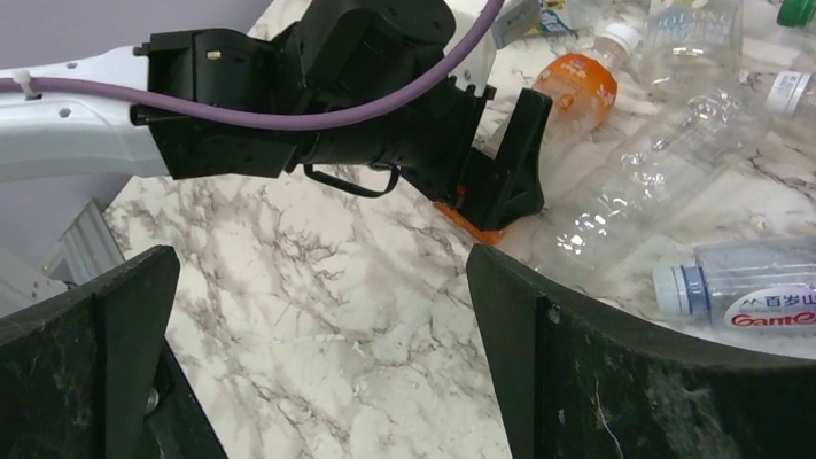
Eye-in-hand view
Distance the end effector must still advance to draw even with the label located at 786,308? (Unit: centimeters) -> 4.7 cm.
For alignment with the label located at 786,308, what lateral step should the arm take? (Unit: centimeters) -> Right: 26.8 cm.
